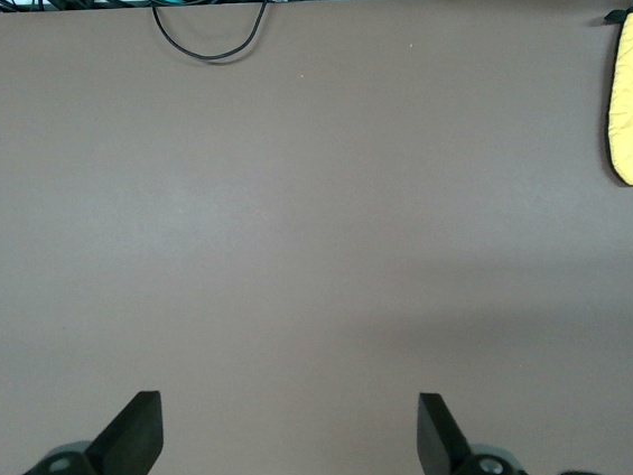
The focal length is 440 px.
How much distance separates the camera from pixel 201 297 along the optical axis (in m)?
0.608

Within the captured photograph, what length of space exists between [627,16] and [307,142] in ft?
1.505

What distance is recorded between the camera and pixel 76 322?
0.611 m

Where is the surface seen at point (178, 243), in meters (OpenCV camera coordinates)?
(-0.194, 0.009, 0.610)

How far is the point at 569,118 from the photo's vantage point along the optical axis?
23.82 inches

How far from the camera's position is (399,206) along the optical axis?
606 millimetres

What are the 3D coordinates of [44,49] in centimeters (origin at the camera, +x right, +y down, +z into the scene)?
(-38.3, -26.3, 61.6)

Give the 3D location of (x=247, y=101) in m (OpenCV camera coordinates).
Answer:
(-0.097, -0.189, 0.611)

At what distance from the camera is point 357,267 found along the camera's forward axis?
605 mm

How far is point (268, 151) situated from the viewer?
610 millimetres

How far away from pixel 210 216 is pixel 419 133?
1.029ft

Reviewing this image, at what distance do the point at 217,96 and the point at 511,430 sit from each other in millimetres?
626

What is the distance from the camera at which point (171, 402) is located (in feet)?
1.993

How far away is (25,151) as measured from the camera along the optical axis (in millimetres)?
615

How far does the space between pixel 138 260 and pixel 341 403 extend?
0.351 metres

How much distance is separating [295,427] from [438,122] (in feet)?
1.551

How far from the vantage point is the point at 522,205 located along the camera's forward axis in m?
0.604

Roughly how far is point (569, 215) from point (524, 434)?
31.5 centimetres
